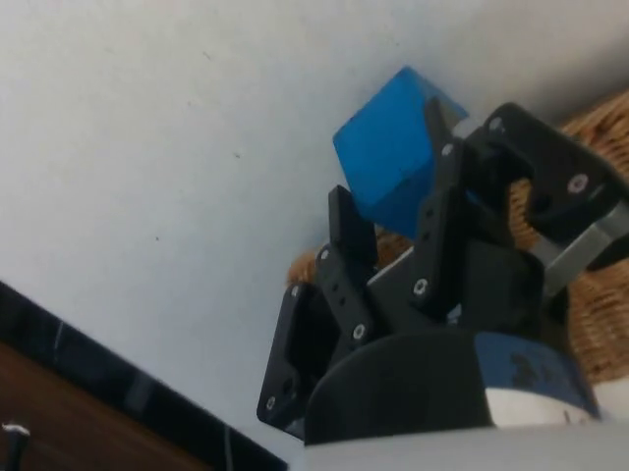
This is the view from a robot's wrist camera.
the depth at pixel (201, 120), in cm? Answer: ~36.8 cm
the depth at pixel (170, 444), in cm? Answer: ~84.9 cm
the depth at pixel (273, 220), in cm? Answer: ~42.2 cm
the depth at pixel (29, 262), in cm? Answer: ~50.8 cm
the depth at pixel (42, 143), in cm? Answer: ~40.5 cm
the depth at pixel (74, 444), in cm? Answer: ~87.5 cm
